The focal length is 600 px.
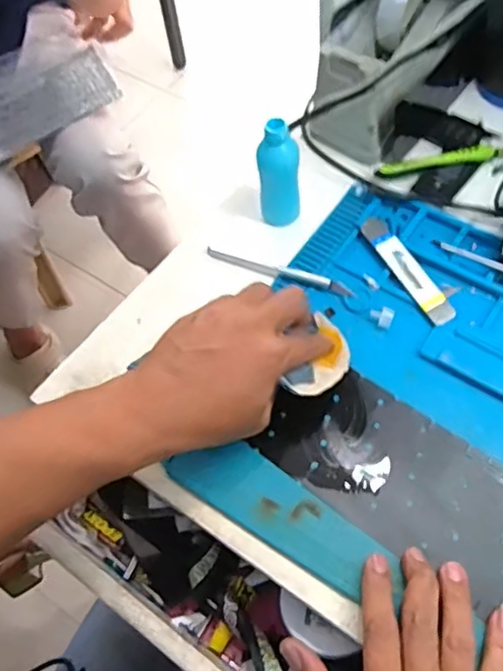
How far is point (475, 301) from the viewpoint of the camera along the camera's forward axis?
494 mm

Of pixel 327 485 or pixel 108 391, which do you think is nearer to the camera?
pixel 108 391

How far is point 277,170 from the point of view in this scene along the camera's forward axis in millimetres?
513

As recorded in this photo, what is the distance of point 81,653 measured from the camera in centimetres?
58.4

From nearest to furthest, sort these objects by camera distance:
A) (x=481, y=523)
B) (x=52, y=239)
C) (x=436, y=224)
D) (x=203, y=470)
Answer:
(x=481, y=523), (x=203, y=470), (x=436, y=224), (x=52, y=239)

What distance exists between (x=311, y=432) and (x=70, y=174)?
2.210ft

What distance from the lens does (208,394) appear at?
0.38m

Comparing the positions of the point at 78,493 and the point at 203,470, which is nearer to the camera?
the point at 78,493

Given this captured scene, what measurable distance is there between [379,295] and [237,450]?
6.97 inches

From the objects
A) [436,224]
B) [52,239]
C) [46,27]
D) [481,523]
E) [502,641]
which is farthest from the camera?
[52,239]

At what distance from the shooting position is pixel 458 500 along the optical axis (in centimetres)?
40.7

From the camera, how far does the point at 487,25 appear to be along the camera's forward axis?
23.79 inches

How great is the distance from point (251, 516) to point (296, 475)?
0.146 ft

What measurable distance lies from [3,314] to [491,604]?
35.98 inches

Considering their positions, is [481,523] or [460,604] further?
[481,523]

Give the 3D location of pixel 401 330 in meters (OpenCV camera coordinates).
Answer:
(0.121, -0.002, 0.481)

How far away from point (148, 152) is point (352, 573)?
1.83 metres

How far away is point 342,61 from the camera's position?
534 mm

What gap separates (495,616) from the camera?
0.36 metres

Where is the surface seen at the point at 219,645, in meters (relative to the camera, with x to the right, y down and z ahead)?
(-0.026, 0.247, 0.455)

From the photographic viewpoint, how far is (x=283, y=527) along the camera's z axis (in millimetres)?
407

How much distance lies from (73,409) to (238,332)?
0.11 meters

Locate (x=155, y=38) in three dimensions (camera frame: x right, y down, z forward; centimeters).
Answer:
(-26.8, -82.8, 185.3)
